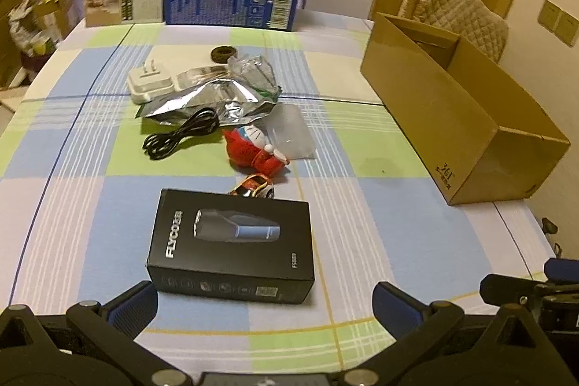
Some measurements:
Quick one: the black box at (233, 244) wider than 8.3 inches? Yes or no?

no

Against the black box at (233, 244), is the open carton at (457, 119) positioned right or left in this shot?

right

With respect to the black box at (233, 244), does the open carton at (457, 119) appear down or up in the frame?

up

